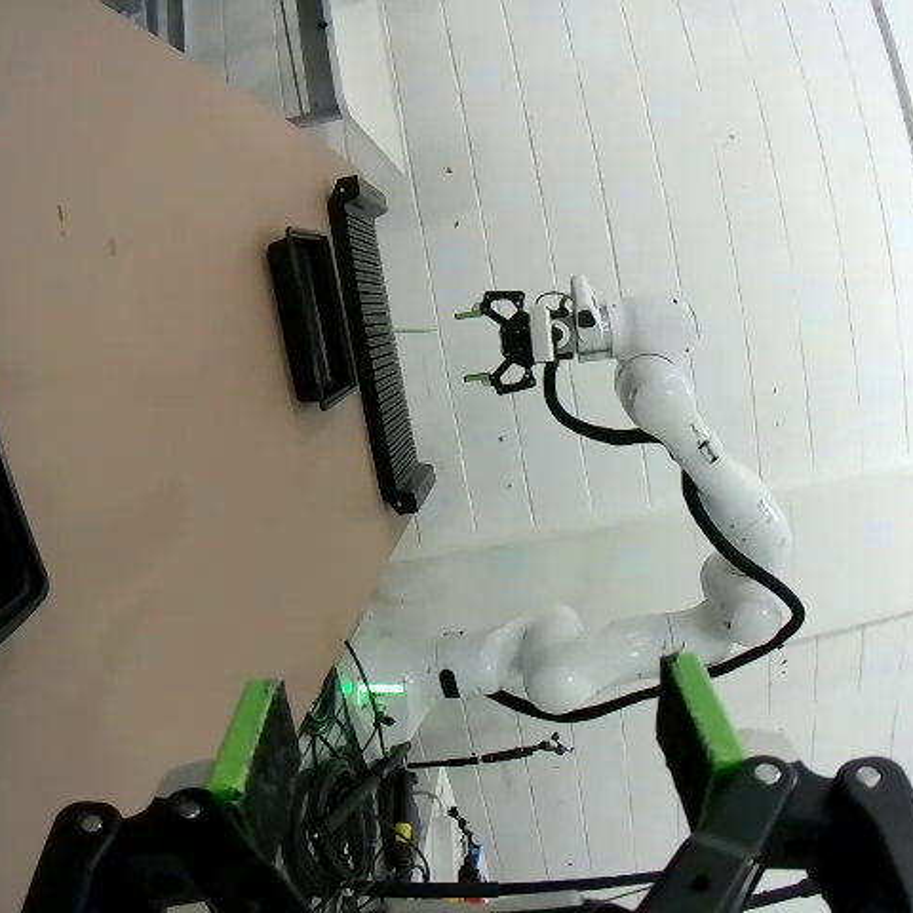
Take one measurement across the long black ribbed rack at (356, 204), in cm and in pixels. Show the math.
Actual size ≈ 47.9 cm
Opposite edges: (351, 178), (410, 511)
Size in the image = √((410 − 351)² + (511 − 178)²) = 338 px
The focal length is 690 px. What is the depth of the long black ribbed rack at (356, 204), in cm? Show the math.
Distance from the camera = focal length × actual size / size in the image = 690 × 47.9 / 338 = 97.8 cm
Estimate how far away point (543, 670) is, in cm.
104.4
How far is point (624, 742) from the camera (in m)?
2.40
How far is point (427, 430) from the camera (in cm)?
218.4
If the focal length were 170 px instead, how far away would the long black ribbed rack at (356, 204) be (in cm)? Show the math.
Distance from the camera = focal length × actual size / size in the image = 170 × 47.9 / 338 = 24.1 cm
